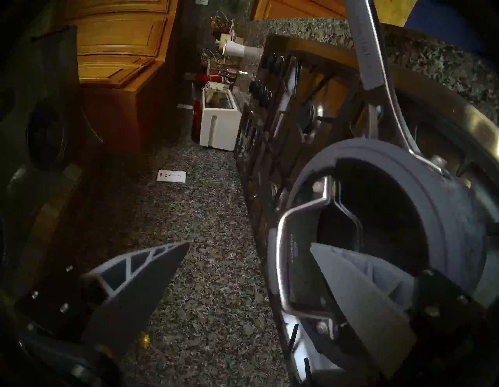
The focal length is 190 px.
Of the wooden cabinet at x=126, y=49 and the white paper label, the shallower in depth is the white paper label.
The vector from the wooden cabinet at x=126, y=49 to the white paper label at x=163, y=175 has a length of 104.2 centimetres.
